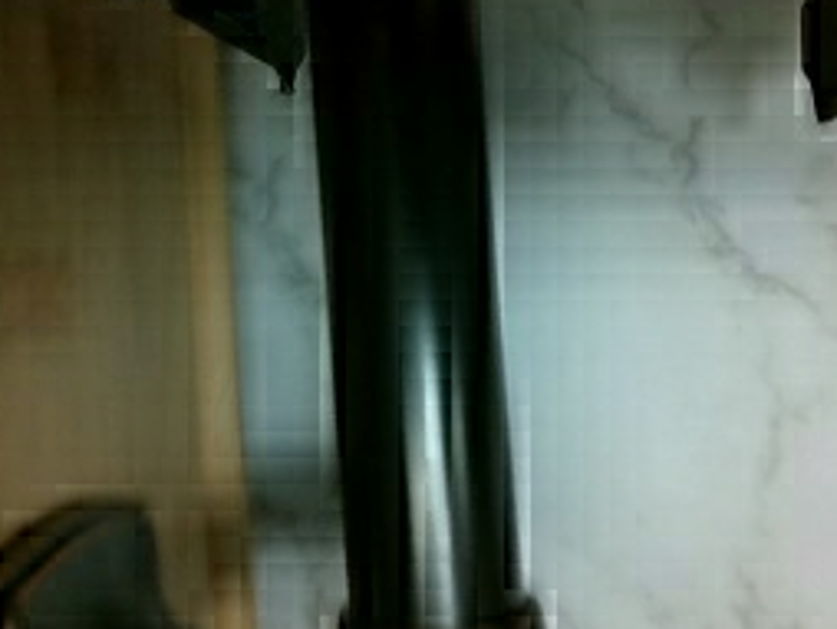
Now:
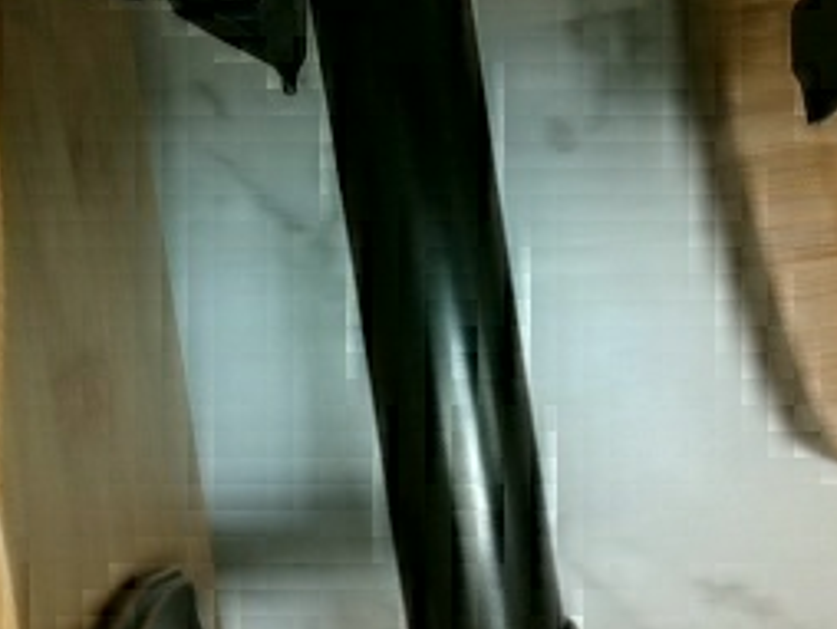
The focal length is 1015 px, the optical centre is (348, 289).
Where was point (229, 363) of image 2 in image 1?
[568, 286]
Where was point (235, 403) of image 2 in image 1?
[572, 330]
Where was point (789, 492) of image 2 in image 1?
out of view
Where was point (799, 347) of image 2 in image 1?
out of view
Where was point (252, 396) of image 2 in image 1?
[592, 324]
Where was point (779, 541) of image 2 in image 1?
out of view
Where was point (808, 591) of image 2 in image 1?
out of view
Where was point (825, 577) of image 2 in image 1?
out of view
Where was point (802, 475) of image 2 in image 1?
out of view
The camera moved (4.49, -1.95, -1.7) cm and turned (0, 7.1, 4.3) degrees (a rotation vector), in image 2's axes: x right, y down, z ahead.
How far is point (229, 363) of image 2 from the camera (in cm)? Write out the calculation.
Same point in image 1: (568, 286)
Lens distortion: small
With the camera's turn undone = (568, 286) rotated by (0, -7.1, -4.3) degrees = (438, 275)
Shift in x = 438 - 229 = 209 px
Pixels from centre = 438 - 348 = 90 px
Depth = (focal length × move right - pixels from centre × move ahead) / shift = (1015 × 4.49 - 90 × (-1.7)) / 209 = (4557.35 - (-153)) / 209 = 4710.35 / 209 = 22.5 cm
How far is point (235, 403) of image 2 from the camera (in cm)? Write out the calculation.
Same point in image 1: (572, 330)
Lens distortion: small
With the camera's turn undone = (572, 330) rotated by (0, -7.1, -4.3) degrees = (445, 317)
Shift in x = 445 - 235 = 210 px
Pixels from centre = 445 - 348 = 97 px
Depth = (focal length × move right - pixels from centre × move ahead) / shift = (1015 × 4.49 - 97 × (-1.7)) / 210 = (4557.35 - (-164.9)) / 210 = 4722.25 / 210 = 22.5 cm
